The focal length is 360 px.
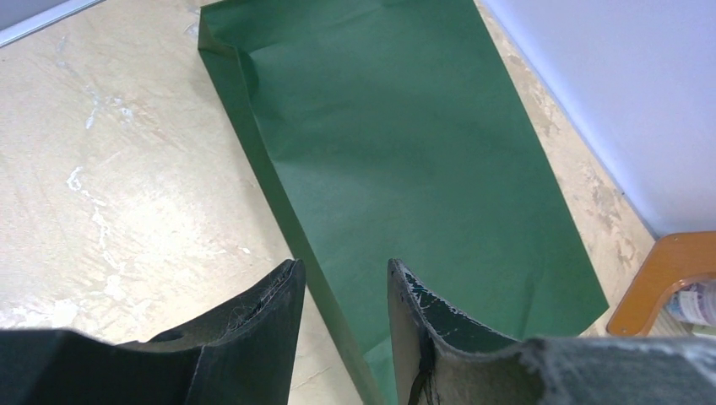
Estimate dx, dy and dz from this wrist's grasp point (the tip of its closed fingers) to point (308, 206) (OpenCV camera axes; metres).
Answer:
(-0.033, -0.024, 0.118)

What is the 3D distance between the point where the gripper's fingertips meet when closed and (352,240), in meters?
0.12

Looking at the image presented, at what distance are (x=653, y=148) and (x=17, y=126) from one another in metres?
0.65

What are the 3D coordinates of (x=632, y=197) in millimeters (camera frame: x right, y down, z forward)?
(382, -12, 509)

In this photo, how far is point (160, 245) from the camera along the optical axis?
289mm

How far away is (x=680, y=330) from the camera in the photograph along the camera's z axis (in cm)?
48.6

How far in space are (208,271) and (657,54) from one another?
1.659 ft

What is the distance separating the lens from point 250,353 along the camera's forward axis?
76 mm

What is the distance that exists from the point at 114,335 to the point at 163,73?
8.45 inches

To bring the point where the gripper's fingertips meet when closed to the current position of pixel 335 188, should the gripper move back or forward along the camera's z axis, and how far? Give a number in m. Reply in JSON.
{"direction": "forward", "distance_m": 0.125}

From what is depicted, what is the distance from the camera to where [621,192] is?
1.647 ft

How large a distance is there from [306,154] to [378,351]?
0.15m

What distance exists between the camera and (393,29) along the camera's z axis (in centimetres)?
31.5

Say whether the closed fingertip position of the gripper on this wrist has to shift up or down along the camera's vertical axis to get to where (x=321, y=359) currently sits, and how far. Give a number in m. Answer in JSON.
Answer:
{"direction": "down", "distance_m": 0.111}

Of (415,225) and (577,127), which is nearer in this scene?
(415,225)

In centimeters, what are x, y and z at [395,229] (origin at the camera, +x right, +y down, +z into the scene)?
(2.5, 1.7, 28.0)

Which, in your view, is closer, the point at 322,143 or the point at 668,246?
the point at 322,143

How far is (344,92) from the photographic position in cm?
29.4

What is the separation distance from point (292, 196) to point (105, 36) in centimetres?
21.2

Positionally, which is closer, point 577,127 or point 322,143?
point 322,143

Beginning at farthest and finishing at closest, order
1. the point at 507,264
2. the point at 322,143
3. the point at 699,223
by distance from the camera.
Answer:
the point at 699,223 → the point at 507,264 → the point at 322,143

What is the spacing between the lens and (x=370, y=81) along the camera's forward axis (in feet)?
0.99

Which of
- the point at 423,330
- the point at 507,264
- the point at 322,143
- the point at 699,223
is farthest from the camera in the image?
the point at 699,223

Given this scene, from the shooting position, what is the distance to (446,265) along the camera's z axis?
0.29 metres

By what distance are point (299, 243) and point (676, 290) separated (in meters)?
0.47

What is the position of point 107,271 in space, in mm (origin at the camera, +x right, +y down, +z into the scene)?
(-194, 49, 273)

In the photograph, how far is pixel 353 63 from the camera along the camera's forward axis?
0.991 feet
